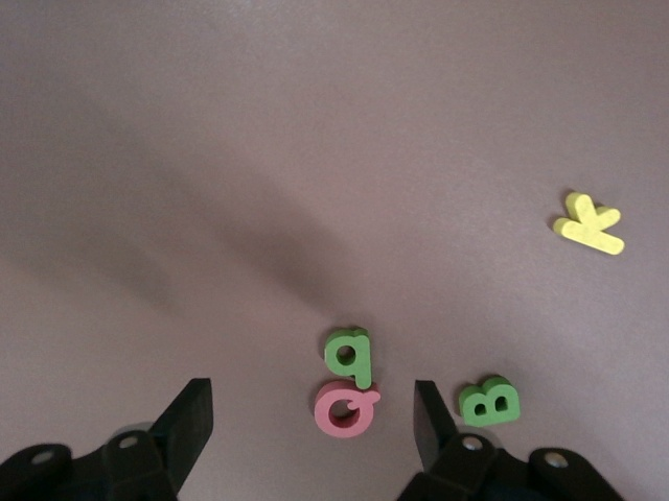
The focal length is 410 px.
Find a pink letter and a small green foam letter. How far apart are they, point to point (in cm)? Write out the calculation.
Pink letter: at (349, 427), depth ~ 22.4 cm
Small green foam letter: at (488, 404), depth ~ 22.0 cm
Gap in the image plane ~ 7.7 cm
Depth gap = 22.4 - 22.0 = 0.4 cm
Distance = sqrt(gap in the image plane**2 + depth gap**2) = sqrt(7.7**2 + 0.4**2) = 7.7 cm
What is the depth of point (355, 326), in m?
0.216
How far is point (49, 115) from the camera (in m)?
0.185
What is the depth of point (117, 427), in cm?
23.2
